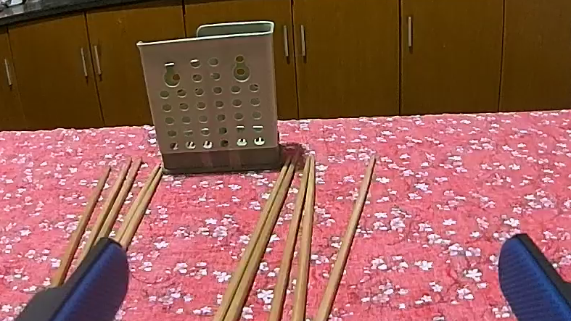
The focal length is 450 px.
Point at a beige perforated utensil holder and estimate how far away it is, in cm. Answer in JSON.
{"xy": [210, 85], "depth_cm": 42.7}
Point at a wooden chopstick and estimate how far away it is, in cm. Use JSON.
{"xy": [352, 226], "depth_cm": 35.0}
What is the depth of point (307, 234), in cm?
34.5
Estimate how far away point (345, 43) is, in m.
1.570
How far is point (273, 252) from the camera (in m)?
0.333
